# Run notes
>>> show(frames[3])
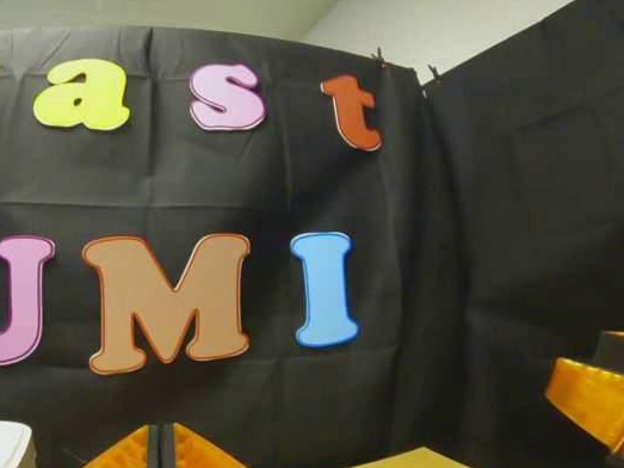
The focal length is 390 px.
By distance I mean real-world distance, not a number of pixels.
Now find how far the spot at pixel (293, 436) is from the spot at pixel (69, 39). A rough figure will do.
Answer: 121cm
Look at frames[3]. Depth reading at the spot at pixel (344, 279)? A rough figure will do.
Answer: 82cm
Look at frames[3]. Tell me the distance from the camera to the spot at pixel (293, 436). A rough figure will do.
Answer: 72cm
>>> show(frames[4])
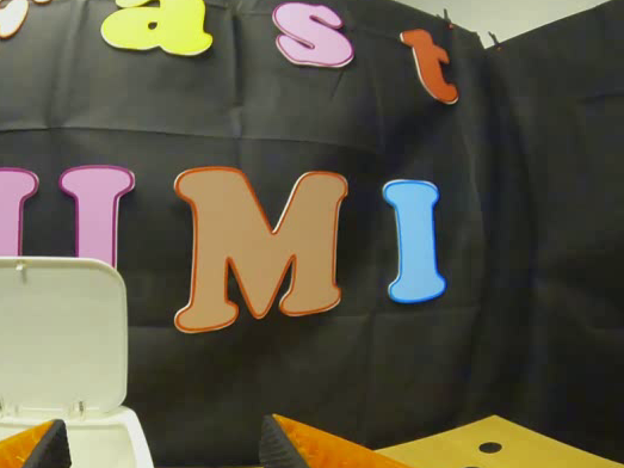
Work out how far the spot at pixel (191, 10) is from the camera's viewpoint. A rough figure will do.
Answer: 64cm
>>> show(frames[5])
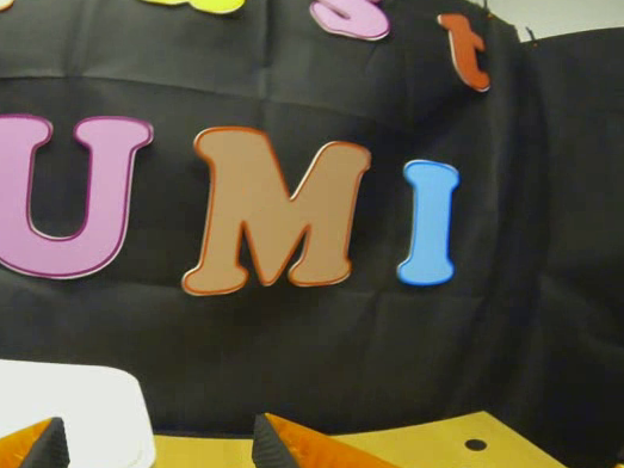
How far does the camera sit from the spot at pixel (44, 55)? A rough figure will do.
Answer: 44cm
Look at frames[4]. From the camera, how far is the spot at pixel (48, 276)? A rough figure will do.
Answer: 27cm
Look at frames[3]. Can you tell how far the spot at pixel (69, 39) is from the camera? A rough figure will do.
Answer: 69cm
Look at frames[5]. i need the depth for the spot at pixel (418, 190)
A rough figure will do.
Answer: 72cm
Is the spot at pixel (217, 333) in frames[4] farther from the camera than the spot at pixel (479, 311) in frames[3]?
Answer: No
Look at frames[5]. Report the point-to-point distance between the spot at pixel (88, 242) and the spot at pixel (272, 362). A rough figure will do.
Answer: 40cm
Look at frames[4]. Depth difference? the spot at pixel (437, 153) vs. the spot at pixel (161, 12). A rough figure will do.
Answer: 19cm
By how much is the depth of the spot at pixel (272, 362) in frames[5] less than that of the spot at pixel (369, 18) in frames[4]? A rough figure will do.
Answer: 15cm
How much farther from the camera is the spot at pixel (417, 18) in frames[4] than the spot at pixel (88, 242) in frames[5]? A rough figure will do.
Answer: 38cm
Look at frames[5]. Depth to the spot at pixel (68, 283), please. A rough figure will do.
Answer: 49cm
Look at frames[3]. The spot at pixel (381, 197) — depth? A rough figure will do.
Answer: 90cm
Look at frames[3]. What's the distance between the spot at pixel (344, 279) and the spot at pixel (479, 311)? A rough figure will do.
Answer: 39cm
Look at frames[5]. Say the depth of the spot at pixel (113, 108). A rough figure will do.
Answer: 49cm
